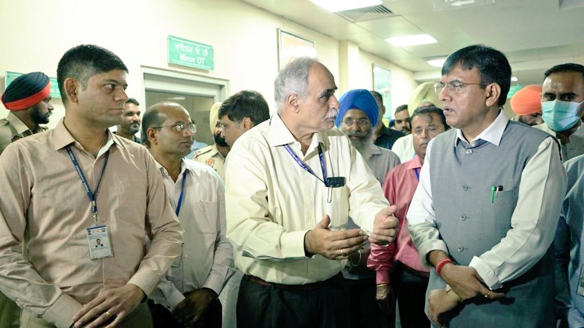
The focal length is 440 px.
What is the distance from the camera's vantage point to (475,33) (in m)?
7.86

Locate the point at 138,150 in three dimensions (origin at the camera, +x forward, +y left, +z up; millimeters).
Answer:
(2070, 728, 66)

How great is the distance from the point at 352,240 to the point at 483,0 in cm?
457

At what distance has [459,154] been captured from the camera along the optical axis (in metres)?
1.96

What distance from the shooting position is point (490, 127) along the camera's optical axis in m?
1.86

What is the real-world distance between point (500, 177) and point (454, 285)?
48cm

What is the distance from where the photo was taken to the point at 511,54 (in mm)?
10719

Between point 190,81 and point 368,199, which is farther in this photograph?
point 190,81

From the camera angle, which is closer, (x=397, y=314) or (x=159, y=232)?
(x=159, y=232)

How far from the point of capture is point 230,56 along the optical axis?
6.07m

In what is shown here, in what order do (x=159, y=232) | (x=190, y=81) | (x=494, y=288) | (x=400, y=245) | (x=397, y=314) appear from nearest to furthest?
1. (x=494, y=288)
2. (x=159, y=232)
3. (x=400, y=245)
4. (x=397, y=314)
5. (x=190, y=81)

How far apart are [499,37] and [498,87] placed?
7245mm

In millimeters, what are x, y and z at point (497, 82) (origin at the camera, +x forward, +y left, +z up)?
(1922, -902, 357)

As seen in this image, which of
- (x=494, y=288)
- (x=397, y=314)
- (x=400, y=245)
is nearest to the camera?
(x=494, y=288)

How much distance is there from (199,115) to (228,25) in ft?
4.29

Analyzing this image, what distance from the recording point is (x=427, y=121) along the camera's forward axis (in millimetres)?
3027

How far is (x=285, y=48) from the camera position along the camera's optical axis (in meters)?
7.25

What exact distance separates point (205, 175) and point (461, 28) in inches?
251

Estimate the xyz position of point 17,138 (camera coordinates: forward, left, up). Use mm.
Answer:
(3152, 1976, 187)

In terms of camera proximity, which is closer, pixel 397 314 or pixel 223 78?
pixel 397 314

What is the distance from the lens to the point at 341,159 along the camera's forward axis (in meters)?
2.06

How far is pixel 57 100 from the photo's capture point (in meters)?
4.01

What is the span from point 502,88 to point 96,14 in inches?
153
